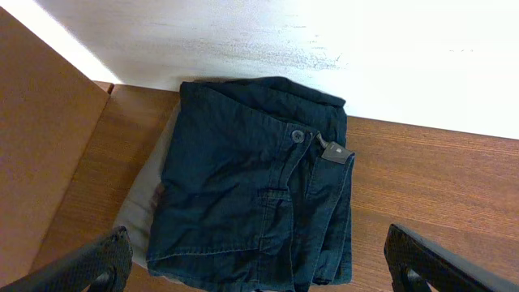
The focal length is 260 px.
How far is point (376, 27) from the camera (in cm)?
26.6
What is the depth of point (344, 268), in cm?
31.0
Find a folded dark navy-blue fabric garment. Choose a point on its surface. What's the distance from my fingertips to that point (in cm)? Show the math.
Where the fingertips would meet: pixel (257, 239), depth: about 9.5 cm
Folded dark navy-blue fabric garment: pixel (252, 195), depth: about 33.9 cm
Forward = object depth - fingertip depth = 33.9 - 9.5 = 24.4 cm
Right of the fingertips: about -0.9 cm
Down from the fingertips: about 2.9 cm
Total distance = sqrt(forward^2 + right^2 + down^2) = sqrt(24.4^2 + (-0.9)^2 + 2.9^2) = 24.6 cm
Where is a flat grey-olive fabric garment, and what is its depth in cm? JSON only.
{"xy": [143, 215], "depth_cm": 37.8}
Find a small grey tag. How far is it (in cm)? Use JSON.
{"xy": [332, 152], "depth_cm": 33.4}
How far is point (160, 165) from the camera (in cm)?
39.3
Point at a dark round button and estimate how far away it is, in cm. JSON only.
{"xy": [298, 135], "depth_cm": 34.9}
